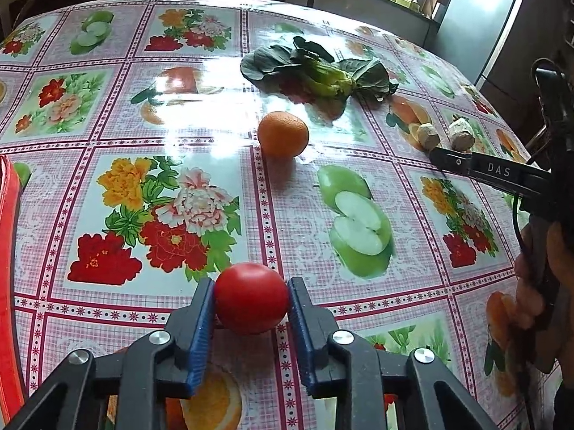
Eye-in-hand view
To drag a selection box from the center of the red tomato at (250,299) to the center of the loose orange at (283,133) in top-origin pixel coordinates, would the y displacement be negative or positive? Negative.
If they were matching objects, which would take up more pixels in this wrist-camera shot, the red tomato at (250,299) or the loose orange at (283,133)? The red tomato.
